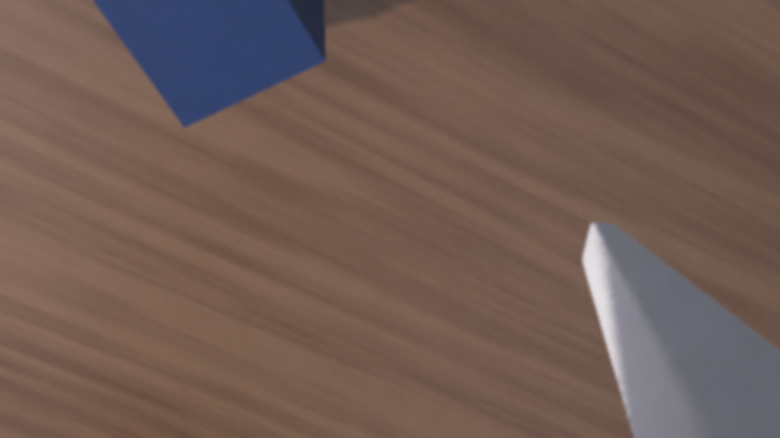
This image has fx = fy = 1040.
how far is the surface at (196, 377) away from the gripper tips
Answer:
22.8 centimetres
